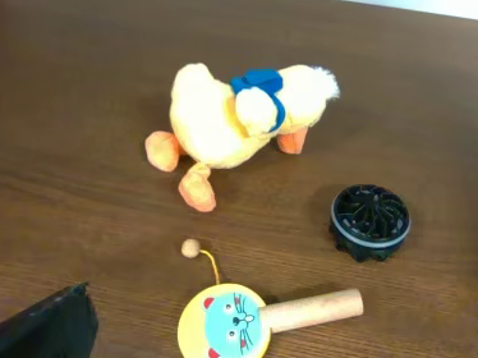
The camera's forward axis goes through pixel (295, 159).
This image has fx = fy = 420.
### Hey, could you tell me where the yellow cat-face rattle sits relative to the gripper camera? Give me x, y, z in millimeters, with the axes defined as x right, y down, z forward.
(-35, 87, 221)

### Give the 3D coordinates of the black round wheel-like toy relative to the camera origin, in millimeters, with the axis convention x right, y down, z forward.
(49, 40, 267)

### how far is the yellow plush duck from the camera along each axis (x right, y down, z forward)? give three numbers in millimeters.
(-44, -28, 280)

